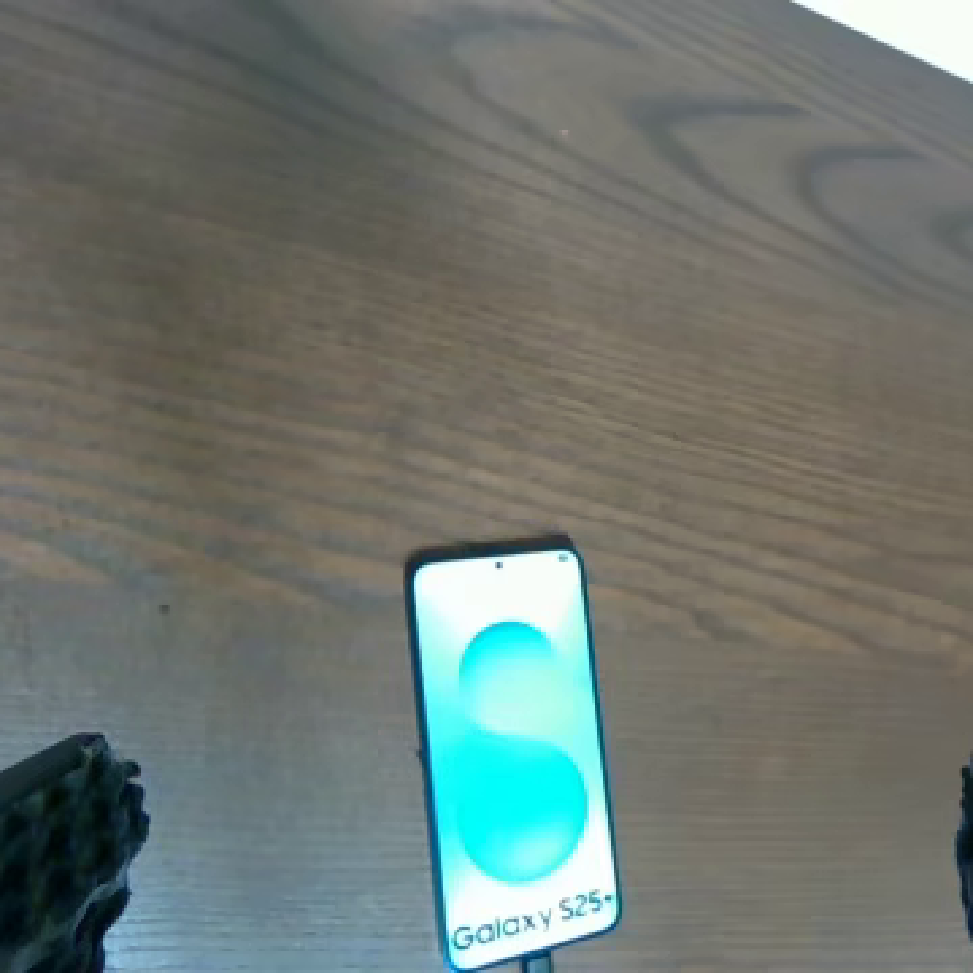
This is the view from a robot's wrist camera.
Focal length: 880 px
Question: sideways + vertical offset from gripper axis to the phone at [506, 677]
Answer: Left: 0.020 meters, down: 0.150 meters.

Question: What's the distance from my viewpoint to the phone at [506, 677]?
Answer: 0.351 meters.

